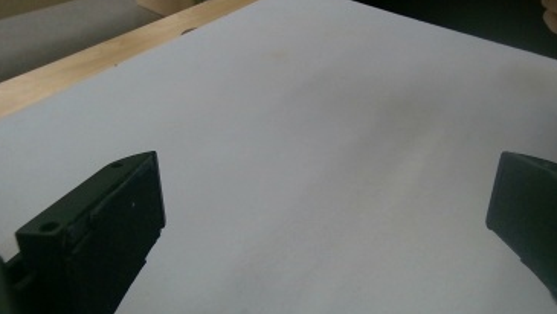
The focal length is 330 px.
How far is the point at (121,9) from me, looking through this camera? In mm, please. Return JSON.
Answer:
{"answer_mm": 2107}
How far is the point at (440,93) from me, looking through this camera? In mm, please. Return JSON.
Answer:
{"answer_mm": 396}
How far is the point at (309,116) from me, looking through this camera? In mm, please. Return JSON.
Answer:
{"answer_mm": 359}
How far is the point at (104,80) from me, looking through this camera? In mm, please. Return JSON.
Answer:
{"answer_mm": 393}
